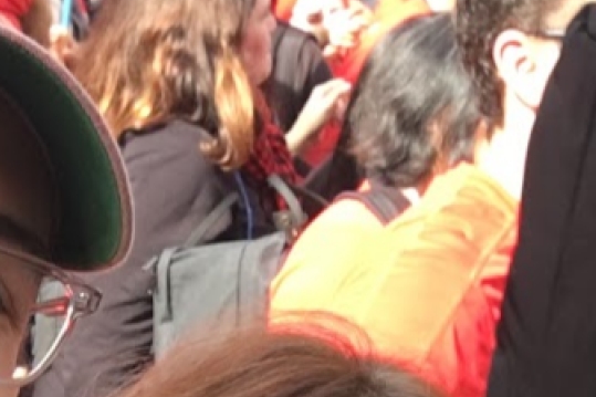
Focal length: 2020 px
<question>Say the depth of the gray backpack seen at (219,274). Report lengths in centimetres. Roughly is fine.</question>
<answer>Roughly 237 cm from the viewpoint.</answer>
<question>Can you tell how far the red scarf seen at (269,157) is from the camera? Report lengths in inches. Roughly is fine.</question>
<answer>Somewhere near 111 in.</answer>
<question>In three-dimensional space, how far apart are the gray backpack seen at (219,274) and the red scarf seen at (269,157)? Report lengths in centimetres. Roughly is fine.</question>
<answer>About 51 cm, straight-line.</answer>
